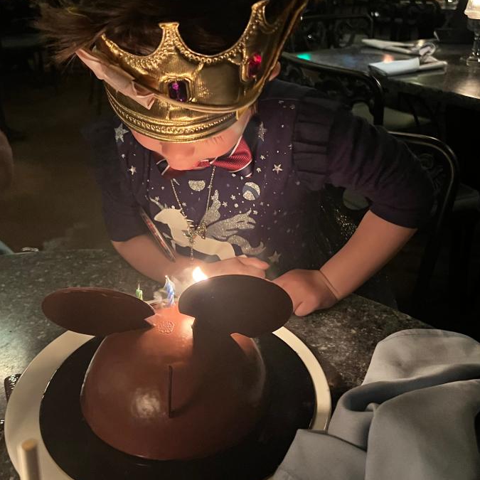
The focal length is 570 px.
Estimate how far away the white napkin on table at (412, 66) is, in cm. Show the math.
Opposite edges: (372, 70), (446, 62)
Real size: about 29.7 cm
Apparent size = sqrt((446 - 372)^2 + (70 - 62)^2) = 74 px
Depth = focal length * real size / apparent size = 570 * 29.7 / 74 = 228.8 cm
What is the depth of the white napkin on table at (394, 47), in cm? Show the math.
Opposite edges: (363, 44), (436, 47)
Real size: about 34.1 cm
Apparent size = sqrt((436 - 363)^2 + (47 - 44)^2) = 73 px
Depth = focal length * real size / apparent size = 570 * 34.1 / 73 = 266.3 cm
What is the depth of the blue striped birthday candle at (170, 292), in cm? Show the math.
Opposite edges: (167, 276), (169, 305)
Real size: about 3.2 cm
Apparent size = sqrt((169 - 167)^2 + (305 - 276)^2) = 29 px
Depth = focal length * real size / apparent size = 570 * 3.2 / 29 = 62.9 cm
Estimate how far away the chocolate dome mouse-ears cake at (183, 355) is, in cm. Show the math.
Opposite edges: (44, 300), (292, 302)
Real size: about 22.2 cm
Apparent size = sqrt((292 - 44)^2 + (302 - 300)^2) = 248 px
Depth = focal length * real size / apparent size = 570 * 22.2 / 248 = 51.0 cm
